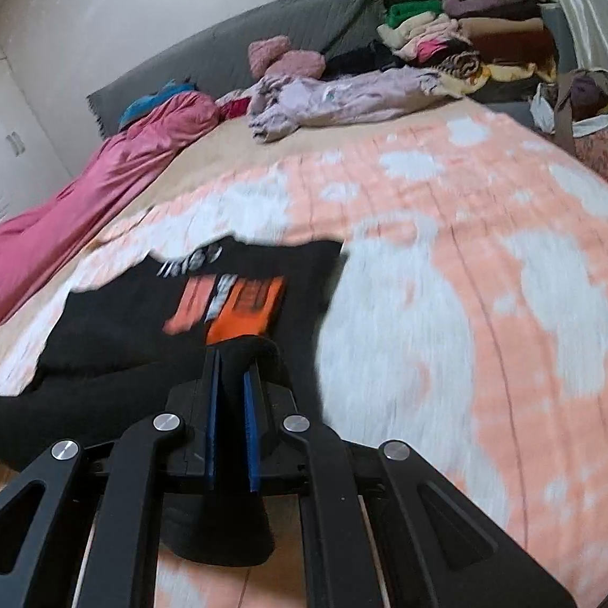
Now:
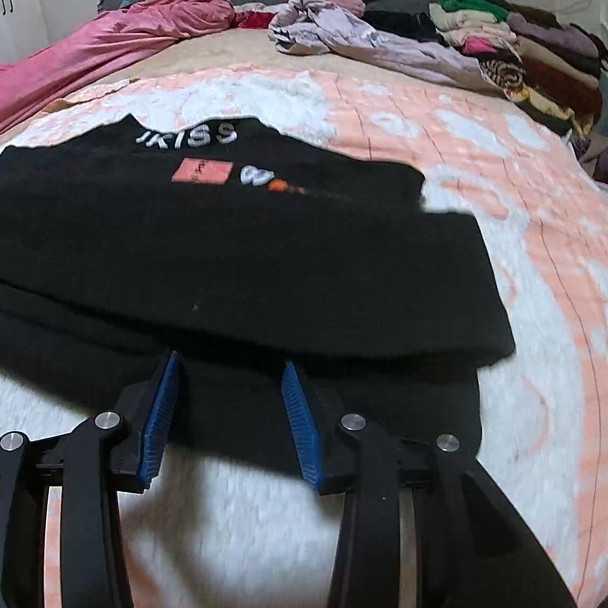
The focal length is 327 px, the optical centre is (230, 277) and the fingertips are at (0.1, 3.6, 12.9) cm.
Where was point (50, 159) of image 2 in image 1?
[103, 296]
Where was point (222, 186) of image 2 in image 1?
[208, 295]
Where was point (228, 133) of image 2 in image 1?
[215, 251]
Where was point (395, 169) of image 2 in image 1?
[317, 246]
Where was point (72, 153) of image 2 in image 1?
[118, 288]
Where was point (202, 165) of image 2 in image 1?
[199, 281]
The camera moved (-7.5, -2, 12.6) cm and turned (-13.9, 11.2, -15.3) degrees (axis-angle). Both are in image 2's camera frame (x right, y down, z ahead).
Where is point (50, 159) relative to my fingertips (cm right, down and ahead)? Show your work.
In image 1: (103, 296)
Lens distortion: too large to triangulate
Estimated depth ≈ 25.7 cm
Right of the camera ≈ -16.8 cm
Down from the camera ≈ -11.0 cm
Offset = (right, down, depth) - fingertips = (-16.8, -11.0, 25.7) - (0.1, 3.6, 12.9) = (-16.9, -14.6, 12.8) cm
Is that point where the fingertips would close? no
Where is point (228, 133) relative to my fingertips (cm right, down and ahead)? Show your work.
In image 1: (215, 251)
Lens distortion: small
With the camera's turn undone = (215, 251) rotated by (13.9, -11.2, 15.3) degrees = (167, 154)
Shift in x = 167 - 228 = -61 px
Pixels from centre = 167 - 230 = -63 px
Depth = (focal length × move right - pixels from centre × move ahead) / shift = (327 × (-7.5) - (-63) × 12.6) / (-61) = (-2452.5 - (-793.8)) / (-61) = -1658.7 / (-61) = 27.2 cm
Right of the camera ≈ -0.1 cm
Down from the camera ≈ -12.9 cm
Offset = (right, down, depth) - fingertips = (-0.1, -12.9, 27.2) - (0.1, 3.6, 12.9) = (-0.2, -16.5, 14.3) cm
Is that point where the fingertips would close? no
